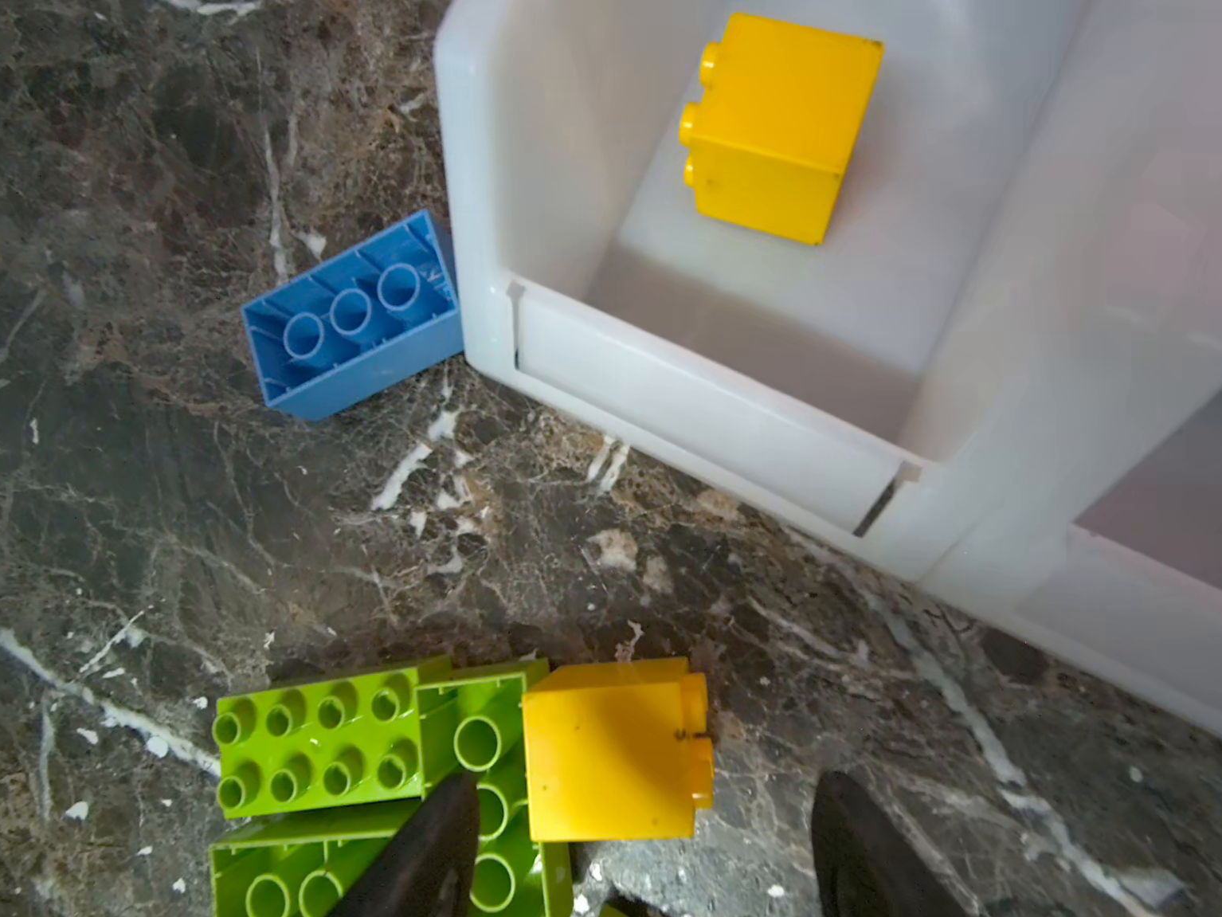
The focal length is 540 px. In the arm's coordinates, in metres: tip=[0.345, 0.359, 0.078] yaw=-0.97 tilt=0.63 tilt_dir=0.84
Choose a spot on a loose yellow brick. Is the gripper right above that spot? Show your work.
Loose yellow brick: pixel (616, 750)
Where the gripper would land: (656, 748)
Gap right in the picture ≈ -0.010 m
Gap up in the picture ≈ -0.002 m
Picture right, in the arm's axes = (cos(yaw), sin(yaw)) = (cos(-0.97), sin(-0.97)) = (0.565, -0.825)
Picture up, in the arm's axes = (-sin(yaw), cos(yaw)) = (0.825, 0.565)
Move = gap right × picture right + gap up × picture up = -0.010 × (0.565, -0.825) + (-0.002) × (0.825, 0.565) = (-0.007, 0.007) m
New position = tip + move = (0.345, 0.359) + (-0.007, 0.007) = (0.338, 0.366) m
Distance to move = √((-0.007)² + 0.007²) = 0.010 m
Lined up (within 0.02 m)? 0.010 < 0.02, so yes
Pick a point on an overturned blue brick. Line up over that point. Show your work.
Overturned blue brick: pixel (354, 324)
Where the gripper would land: (656, 748)
Gap right in the picture ≈ -0.093 m
Gap up in the picture ≈ 0.107 m
Picture right, in the arm's axes = (cos(yaw), sin(yaw)) = (cos(-0.97), sin(-0.97)) = (0.565, -0.825)
Picture up, in the arm's axes = (-sin(yaw), cos(yaw)) = (0.825, 0.565)
Move = gap right × picture right + gap up × picture up = -0.093 × (0.565, -0.825) + 0.107 × (0.825, 0.565) = (0.036, 0.137) m
New position = tip + move = (0.345, 0.359) + (0.036, 0.137) = (0.381, 0.496) m
Distance to move = √(0.036² + 0.137²) = 0.142 m
Lined up before moving (within 0.02 m)? 0.142 ≥ 0.02, so no
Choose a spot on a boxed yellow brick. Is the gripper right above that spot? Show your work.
Boxed yellow brick: pixel (780, 125)
Where the gripper would land: (656, 748)
Gap right in the picture ≈ 0.032 m
Gap up in the picture ≈ 0.136 m
Picture right, in the arm's axes = (cos(yaw), sin(yaw)) = (cos(-0.97), sin(-0.97)) = (0.565, -0.825)
Picture up, in the arm's axes = (-sin(yaw), cos(yaw)) = (0.825, 0.565)
Move = gap right × picture right + gap up × picture up = 0.032 × (0.565, -0.825) + 0.136 × (0.825, 0.565) = (0.130, 0.050) m
New position = tip + move = (0.345, 0.359) + (0.130, 0.050) = (0.475, 0.409) m
Distance to move = √(0.130² + 0.050²) = 0.139 m
Lined up (within 0.02 m)? 0.139 ≥ 0.02, so no
